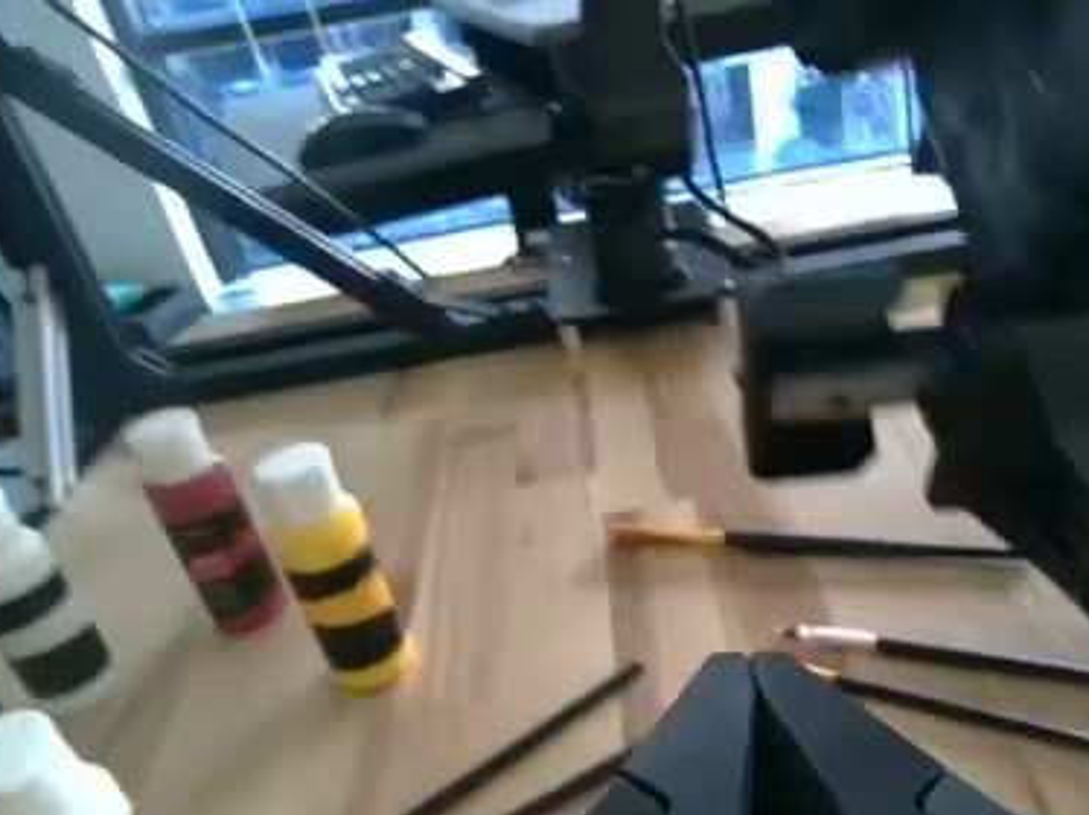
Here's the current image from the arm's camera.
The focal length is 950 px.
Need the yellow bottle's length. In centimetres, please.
The span of the yellow bottle along its longest direction is 10.4 centimetres.
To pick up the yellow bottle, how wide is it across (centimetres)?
Width-wise, the yellow bottle comes in at 3.1 centimetres.
